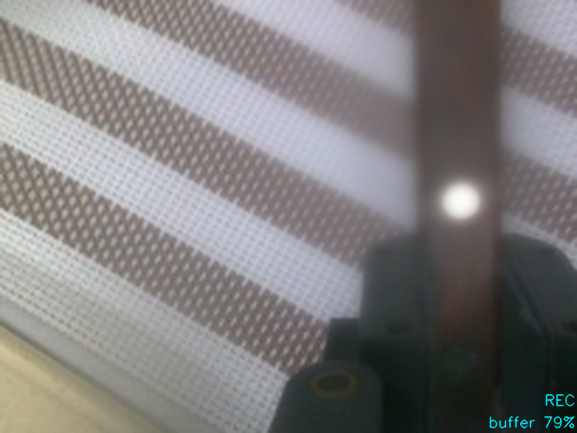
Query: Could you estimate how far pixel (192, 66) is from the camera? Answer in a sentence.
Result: The depth at pixel (192, 66) is 12.9 cm.
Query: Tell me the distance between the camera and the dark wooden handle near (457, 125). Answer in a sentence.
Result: From the viewpoint of this photo, the dark wooden handle near (457, 125) is 8.3 cm away.
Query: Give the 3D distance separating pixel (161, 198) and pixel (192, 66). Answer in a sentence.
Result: The actual distance between pixel (161, 198) and pixel (192, 66) is close to 2.7 cm.
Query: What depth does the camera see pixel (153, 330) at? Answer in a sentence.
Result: Measured from the camera, pixel (153, 330) is 11.9 cm away.
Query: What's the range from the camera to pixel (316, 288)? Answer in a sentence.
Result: Judging by eye, pixel (316, 288) is 11.3 cm from the camera.
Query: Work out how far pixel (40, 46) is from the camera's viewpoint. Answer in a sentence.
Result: The distance between the lens and pixel (40, 46) is 13.8 cm.
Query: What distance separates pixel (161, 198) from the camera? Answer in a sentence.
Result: The depth of pixel (161, 198) is 12.4 cm.
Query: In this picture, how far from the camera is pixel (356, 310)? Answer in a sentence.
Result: From the viewpoint of this photo, pixel (356, 310) is 11.0 cm away.
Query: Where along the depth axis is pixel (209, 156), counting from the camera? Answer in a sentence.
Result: The distance from the camera to pixel (209, 156) comes out to 12.4 cm.
